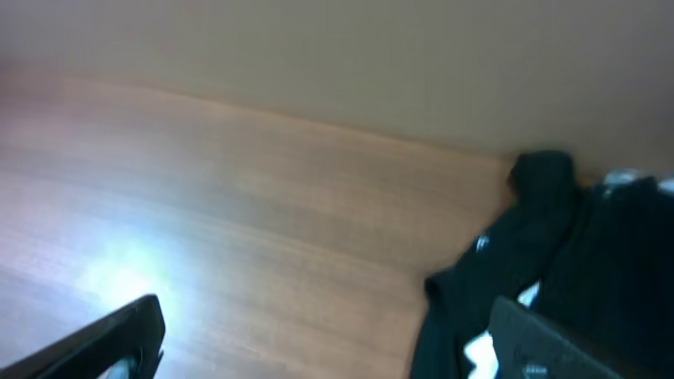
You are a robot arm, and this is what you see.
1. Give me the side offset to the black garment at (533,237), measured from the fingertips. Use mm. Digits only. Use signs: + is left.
-240
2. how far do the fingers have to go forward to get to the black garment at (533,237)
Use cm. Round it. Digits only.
28
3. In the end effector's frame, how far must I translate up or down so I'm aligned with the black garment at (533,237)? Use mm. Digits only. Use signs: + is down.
154
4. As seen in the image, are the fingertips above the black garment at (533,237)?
no
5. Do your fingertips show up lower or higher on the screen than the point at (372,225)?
lower
